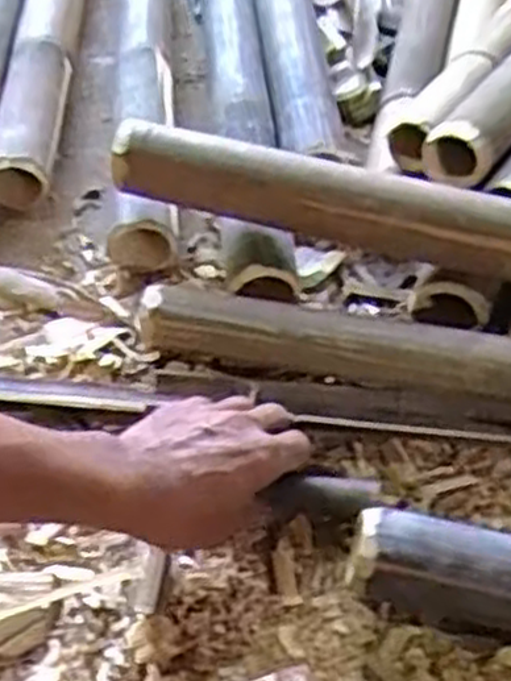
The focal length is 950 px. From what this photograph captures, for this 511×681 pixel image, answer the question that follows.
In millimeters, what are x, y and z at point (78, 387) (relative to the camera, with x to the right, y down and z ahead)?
(-129, 34, 679)

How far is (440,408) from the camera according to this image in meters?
0.652

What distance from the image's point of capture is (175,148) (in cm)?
68.5

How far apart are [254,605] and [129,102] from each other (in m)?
0.467

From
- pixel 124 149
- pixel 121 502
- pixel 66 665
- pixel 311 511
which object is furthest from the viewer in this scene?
pixel 124 149

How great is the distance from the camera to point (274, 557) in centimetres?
60.5

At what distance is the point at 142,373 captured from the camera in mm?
690

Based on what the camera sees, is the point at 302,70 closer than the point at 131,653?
No

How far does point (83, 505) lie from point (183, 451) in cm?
7.2

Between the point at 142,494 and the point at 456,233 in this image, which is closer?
the point at 142,494

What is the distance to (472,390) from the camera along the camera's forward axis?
0.640 m

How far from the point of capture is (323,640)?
1.910 feet

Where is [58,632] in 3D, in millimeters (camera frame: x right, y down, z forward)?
(-122, 182, 573)

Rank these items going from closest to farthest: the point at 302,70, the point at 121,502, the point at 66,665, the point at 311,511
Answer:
the point at 121,502 → the point at 66,665 → the point at 311,511 → the point at 302,70

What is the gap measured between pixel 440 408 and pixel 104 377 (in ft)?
0.780

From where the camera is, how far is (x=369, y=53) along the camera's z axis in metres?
0.917

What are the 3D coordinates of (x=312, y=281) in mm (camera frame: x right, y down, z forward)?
(45, -46, 762)

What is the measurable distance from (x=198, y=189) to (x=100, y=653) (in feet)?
1.104

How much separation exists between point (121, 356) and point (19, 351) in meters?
0.079

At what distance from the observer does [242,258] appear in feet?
2.487

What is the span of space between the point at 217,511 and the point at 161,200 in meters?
0.274

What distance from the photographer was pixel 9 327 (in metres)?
0.736

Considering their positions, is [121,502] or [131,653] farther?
[131,653]
